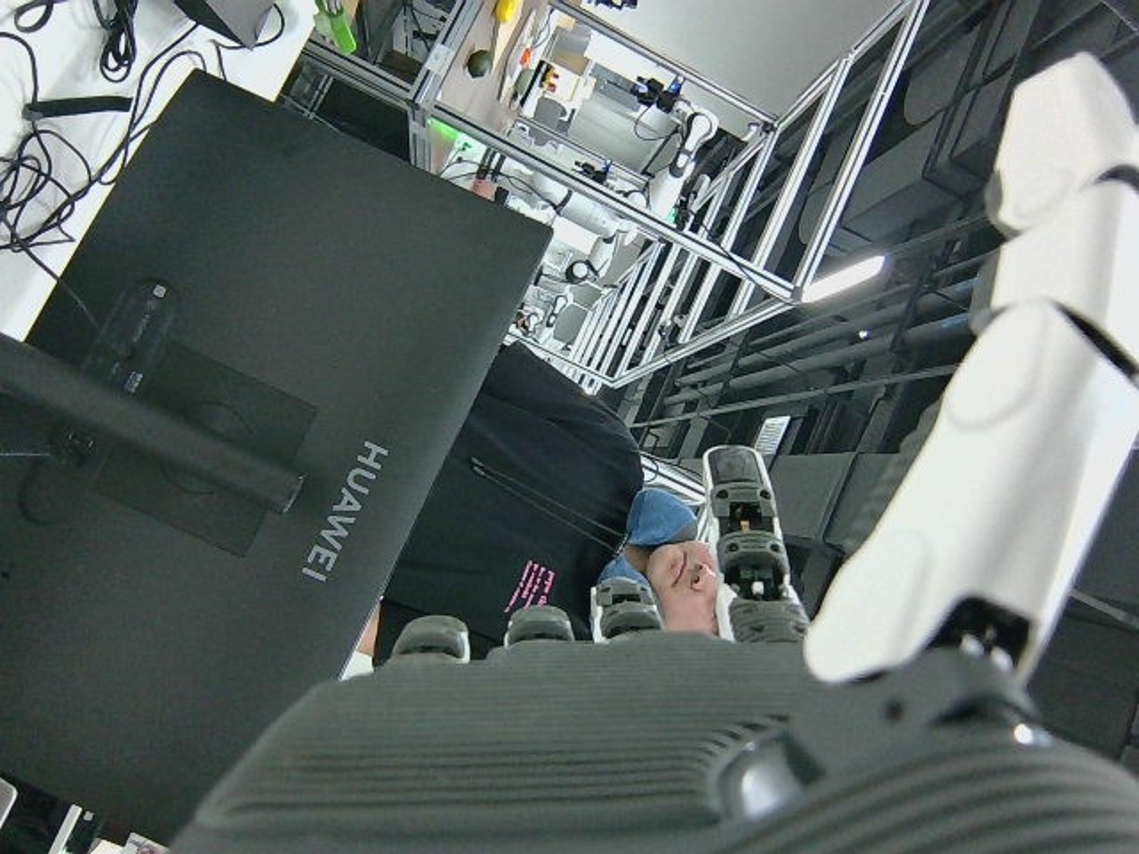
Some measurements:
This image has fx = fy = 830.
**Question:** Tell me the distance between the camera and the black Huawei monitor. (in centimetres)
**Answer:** 62.5 centimetres

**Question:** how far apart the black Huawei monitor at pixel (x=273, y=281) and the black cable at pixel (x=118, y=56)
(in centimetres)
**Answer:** 29.9 centimetres

